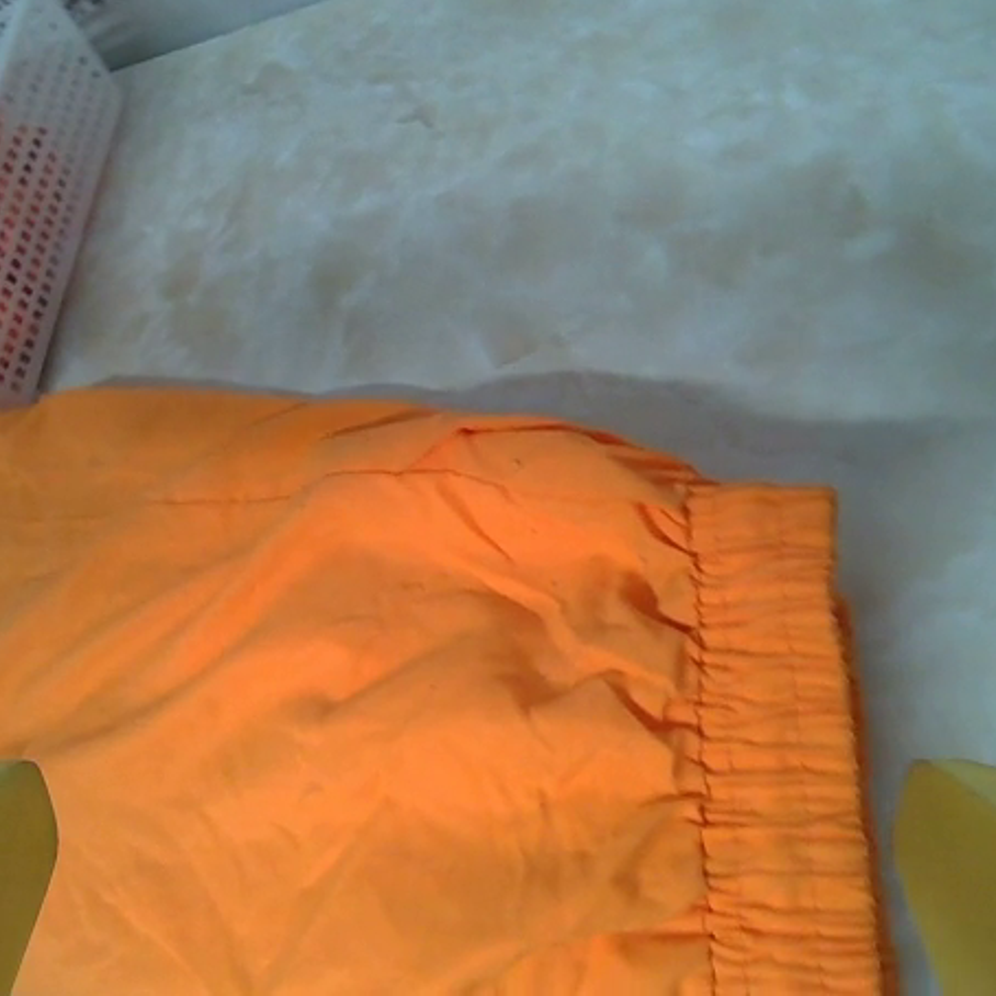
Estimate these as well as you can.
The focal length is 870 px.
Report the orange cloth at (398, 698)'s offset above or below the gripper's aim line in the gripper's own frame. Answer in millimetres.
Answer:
down 116
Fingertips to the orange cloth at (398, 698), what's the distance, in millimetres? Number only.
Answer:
195
